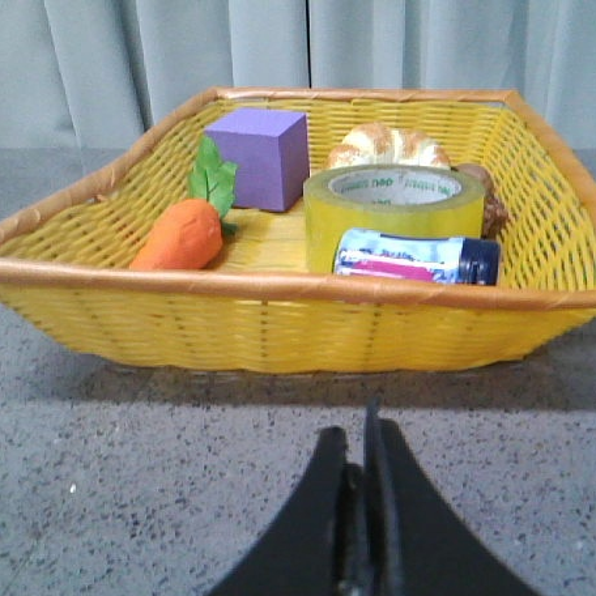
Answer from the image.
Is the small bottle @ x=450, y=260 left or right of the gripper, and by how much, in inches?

right 1.7

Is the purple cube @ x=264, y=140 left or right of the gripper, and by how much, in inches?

left 2.6

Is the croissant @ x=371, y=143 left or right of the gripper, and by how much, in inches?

right 0.4

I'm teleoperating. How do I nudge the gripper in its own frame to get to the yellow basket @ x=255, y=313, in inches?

left 1.6 / down 1.0 / forward 5.6

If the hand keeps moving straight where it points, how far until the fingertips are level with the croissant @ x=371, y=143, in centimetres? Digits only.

40.1

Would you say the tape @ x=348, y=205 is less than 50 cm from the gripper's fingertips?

Yes.

